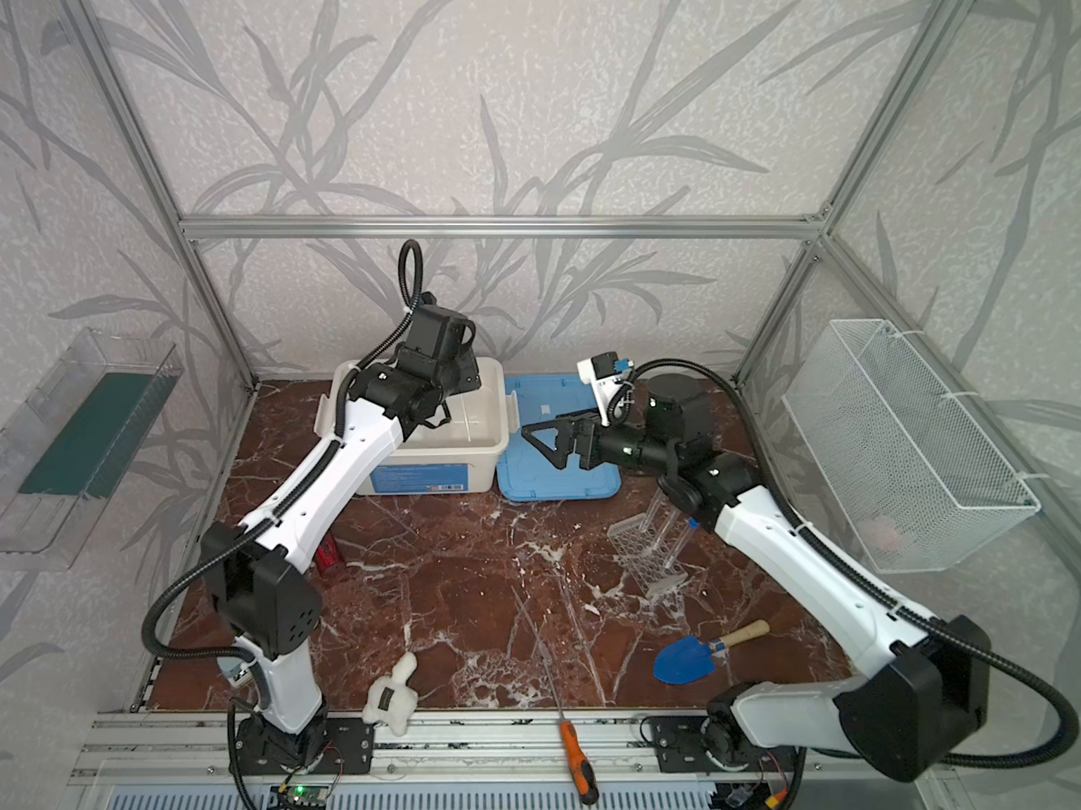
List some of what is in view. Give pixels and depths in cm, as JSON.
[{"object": "clear acrylic test tube rack", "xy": [653, 545], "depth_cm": 93.8}, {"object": "clear plastic pipette", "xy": [544, 650], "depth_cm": 84.0}, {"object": "orange handled screwdriver", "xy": [583, 776], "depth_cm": 70.6}, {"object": "pink object in basket", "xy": [882, 532], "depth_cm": 73.9}, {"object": "white wire mesh basket", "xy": [928, 490], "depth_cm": 62.8}, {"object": "blue garden trowel wooden handle", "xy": [686, 660], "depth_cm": 84.1}]
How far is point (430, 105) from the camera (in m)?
0.832
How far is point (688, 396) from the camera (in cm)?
56.7
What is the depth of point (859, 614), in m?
0.437
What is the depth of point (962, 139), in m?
0.726
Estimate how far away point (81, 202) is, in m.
0.758
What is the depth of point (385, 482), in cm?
97.5
